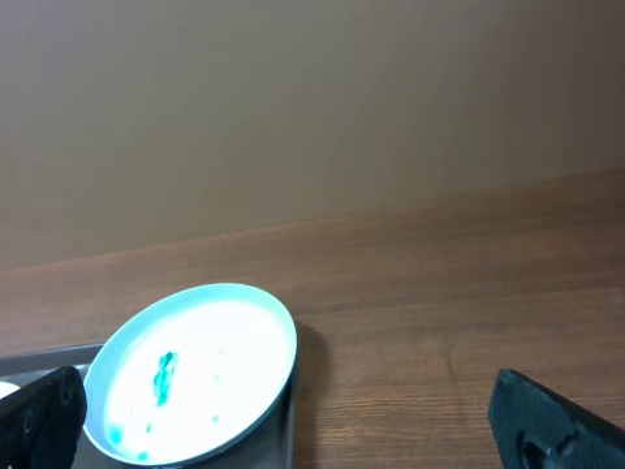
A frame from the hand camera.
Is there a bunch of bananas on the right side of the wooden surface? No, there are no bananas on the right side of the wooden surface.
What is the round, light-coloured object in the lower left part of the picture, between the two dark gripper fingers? A plate with a pale blue rim
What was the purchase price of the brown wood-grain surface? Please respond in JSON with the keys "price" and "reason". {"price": null, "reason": "The purchase price cannot be determined from a photograph."}
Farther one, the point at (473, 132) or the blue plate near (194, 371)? The point at (473, 132)
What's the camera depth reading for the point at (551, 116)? Around 22.4in
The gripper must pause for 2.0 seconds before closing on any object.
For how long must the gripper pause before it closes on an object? The gripper must pause for 2.0 seconds before closing.
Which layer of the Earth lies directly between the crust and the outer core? The mantle lies directly between the Earth's crust and its outer core.
